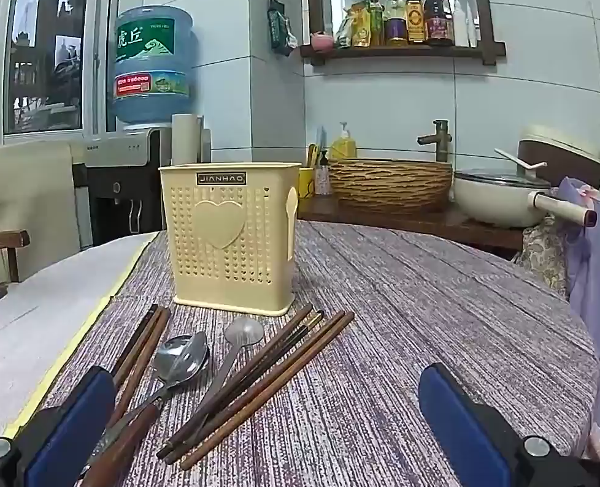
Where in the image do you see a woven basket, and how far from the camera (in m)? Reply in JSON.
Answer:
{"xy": [389, 183], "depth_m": 0.968}

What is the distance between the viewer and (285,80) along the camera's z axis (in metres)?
1.289

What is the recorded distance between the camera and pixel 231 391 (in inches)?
9.93

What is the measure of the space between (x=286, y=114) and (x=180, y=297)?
105.5cm

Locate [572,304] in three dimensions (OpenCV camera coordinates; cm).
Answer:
(62.4, 12.9, 68.7)

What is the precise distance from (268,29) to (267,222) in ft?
3.492

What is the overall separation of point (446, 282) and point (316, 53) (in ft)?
3.721

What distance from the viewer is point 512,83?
3.630ft

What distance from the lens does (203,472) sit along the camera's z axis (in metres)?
0.178

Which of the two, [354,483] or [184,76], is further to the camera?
[184,76]

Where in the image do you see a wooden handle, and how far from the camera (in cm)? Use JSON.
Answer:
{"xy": [116, 456], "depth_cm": 17.3}

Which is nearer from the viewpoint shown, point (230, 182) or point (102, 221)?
point (230, 182)

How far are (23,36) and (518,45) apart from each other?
5.526 feet

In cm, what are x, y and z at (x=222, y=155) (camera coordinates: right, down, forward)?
(-24.9, -28.7, 118.9)

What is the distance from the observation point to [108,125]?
118.5 centimetres

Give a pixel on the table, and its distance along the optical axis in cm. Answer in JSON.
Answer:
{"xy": [386, 354], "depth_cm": 31.4}

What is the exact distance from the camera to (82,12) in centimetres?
101.0

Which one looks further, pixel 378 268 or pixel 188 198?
pixel 378 268

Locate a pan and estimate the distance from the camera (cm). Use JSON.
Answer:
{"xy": [503, 198], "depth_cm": 81.1}

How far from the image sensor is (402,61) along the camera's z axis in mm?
1255

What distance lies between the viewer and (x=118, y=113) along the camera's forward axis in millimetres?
1048

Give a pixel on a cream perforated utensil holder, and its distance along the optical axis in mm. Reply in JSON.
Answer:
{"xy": [231, 241], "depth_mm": 377}
